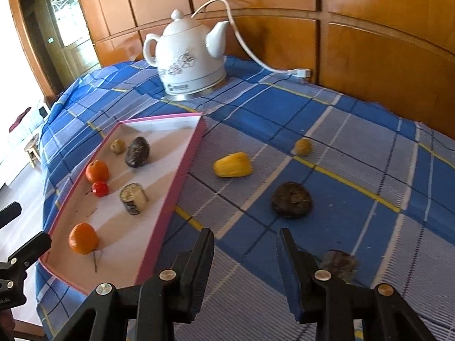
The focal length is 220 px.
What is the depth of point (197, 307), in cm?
7.0
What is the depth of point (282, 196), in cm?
23.2
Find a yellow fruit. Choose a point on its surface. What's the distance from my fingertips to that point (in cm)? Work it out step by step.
Where the fingertips would meet: at (246, 235), depth ≈ 12.9 cm
Yellow fruit: at (232, 165), depth ≈ 26.2 cm
Forward = object depth - fingertip depth = 26.2 - 12.9 = 13.3 cm
Right of the fingertips ≈ -1.6 cm
Down from the fingertips ≈ -5.0 cm
Straight-line distance = sqrt(forward^2 + right^2 + down^2) = sqrt(13.3^2 + (-1.6)^2 + (-5.0)^2) = 14.3 cm
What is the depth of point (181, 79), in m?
0.399
